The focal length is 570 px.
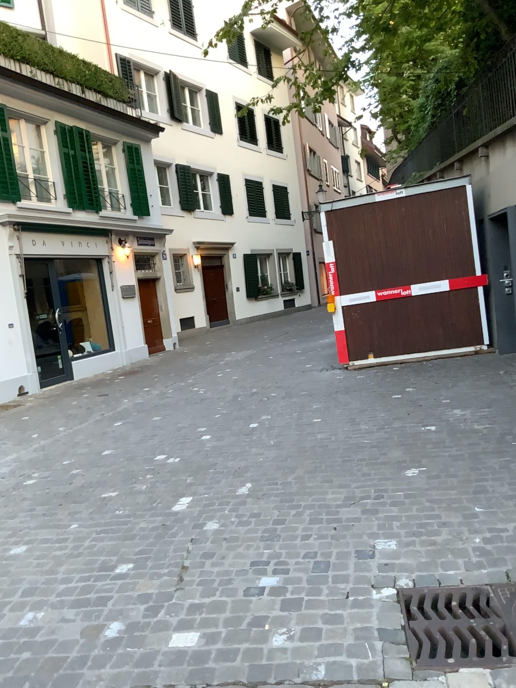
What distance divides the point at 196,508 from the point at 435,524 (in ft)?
4.97

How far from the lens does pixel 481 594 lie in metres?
2.40

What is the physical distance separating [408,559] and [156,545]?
139 cm

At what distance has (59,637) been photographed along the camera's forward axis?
246 centimetres

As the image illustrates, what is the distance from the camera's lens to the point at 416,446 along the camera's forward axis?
4.31 meters

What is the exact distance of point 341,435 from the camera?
194 inches

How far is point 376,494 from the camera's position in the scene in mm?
3510

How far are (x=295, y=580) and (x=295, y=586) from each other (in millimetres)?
47

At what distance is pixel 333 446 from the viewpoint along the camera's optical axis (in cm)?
466

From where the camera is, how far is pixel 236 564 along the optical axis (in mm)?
2867

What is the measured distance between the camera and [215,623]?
94.1 inches

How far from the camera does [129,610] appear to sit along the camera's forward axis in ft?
8.48

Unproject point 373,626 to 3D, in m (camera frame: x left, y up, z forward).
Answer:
(-0.46, -1.14, 2.25)

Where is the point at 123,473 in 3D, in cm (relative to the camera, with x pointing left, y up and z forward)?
(109, -112, 470)

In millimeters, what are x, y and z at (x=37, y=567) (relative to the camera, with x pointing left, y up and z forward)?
(1203, -1266, 3143)
